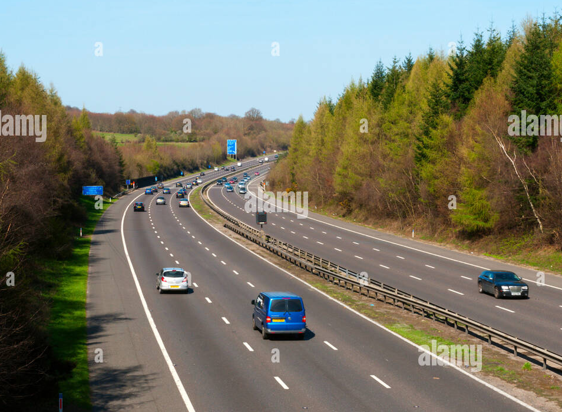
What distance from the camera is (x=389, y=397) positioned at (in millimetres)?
19017

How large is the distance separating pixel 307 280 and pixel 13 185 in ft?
62.5

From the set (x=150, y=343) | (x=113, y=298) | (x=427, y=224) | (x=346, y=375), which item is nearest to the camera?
(x=346, y=375)

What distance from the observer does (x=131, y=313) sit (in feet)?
106

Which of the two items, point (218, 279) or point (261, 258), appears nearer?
point (218, 279)

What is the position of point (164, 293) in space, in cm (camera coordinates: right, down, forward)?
(-664, 502, 3776)

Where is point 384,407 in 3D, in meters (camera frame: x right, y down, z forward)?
(2.85, 5.52, 18.03)

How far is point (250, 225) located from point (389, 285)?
36674 millimetres

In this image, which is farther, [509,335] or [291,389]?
[509,335]

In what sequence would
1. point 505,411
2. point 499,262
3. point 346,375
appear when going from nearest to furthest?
point 505,411, point 346,375, point 499,262

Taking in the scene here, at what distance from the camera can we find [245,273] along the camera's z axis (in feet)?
146

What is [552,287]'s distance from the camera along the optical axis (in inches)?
1529

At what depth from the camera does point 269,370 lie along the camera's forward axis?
22.2m

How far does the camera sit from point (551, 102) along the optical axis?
5290 cm

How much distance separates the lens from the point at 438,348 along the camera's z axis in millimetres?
25296

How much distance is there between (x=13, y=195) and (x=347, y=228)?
50644mm

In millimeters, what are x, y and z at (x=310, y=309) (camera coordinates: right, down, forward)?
(1474, 5212, 33434)

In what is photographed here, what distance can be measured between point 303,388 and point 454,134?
155 feet

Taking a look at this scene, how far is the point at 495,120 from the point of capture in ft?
181

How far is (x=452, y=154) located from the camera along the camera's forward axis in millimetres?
61773

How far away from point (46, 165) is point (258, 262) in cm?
1676

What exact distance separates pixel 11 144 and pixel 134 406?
24.5 meters

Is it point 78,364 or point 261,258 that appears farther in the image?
point 261,258
